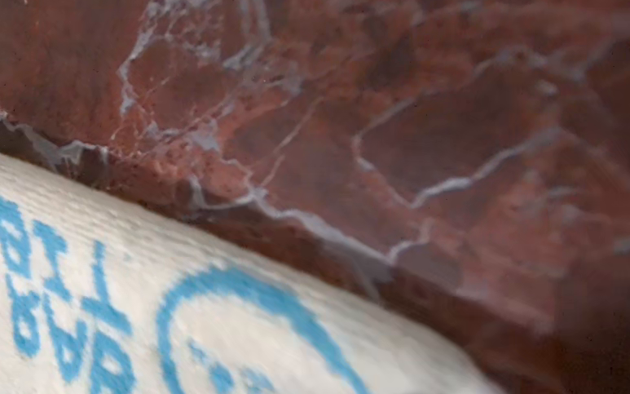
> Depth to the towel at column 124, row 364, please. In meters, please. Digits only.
0.139
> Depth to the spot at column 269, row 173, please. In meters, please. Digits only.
0.117
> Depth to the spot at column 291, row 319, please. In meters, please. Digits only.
0.117
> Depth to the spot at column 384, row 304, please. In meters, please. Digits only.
0.114
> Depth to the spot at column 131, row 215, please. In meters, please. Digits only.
0.132
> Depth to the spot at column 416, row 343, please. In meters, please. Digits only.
0.111
